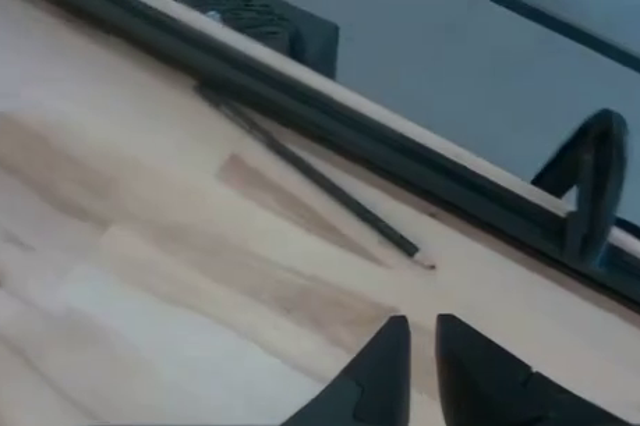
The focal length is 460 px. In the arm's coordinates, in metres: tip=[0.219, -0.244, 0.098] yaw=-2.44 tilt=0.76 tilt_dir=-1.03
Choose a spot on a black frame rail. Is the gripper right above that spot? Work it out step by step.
Black frame rail: pixel (392, 139)
Going straight down, the gripper lands at: (361, 380)
Offset right in the picture ~ 0.015 m
Offset up in the picture ~ 0.131 m
Picture right, in the arm's axes = (cos(yaw), sin(yaw)) = (cos(-2.44), sin(-2.44)) = (-0.764, -0.645)
Picture up, in the arm's axes = (-sin(yaw), cos(yaw)) = (0.645, -0.764)
Move = offset right * picture right + offset up * picture up = 0.015 * (-0.764, -0.645) + 0.131 * (0.645, -0.764) = (0.073, -0.110) m
Goal = tip + move = (0.219, -0.244) + (0.073, -0.110) = (0.292, -0.354) m
Length of the move = sqrt(0.073**2 + (-0.110)**2) = 0.132 m
Lined up (within 0.02 m)? 0.132 >= 0.02, so no
